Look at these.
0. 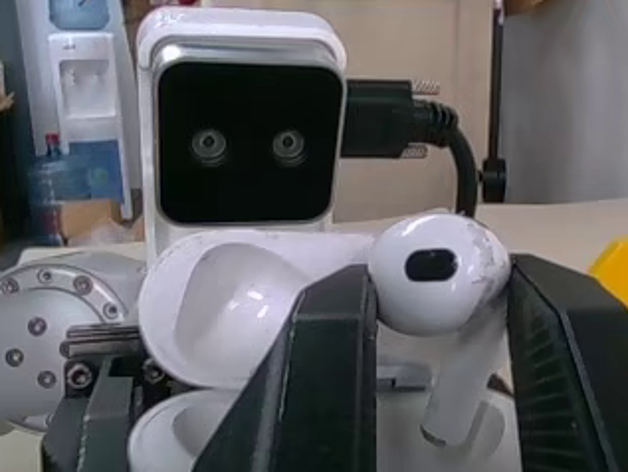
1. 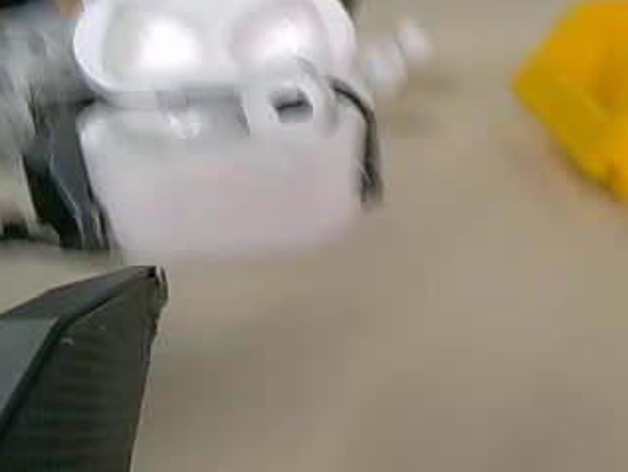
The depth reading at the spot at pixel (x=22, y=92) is 28.0 cm.
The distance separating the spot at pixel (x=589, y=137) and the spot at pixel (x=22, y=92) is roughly 27.1 cm.
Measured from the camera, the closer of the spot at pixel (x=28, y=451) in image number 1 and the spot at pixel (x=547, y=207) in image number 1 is the spot at pixel (x=28, y=451) in image number 1.
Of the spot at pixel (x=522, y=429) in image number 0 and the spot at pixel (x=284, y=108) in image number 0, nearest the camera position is the spot at pixel (x=522, y=429) in image number 0.
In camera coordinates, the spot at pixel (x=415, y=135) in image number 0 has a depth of 19.3 cm.
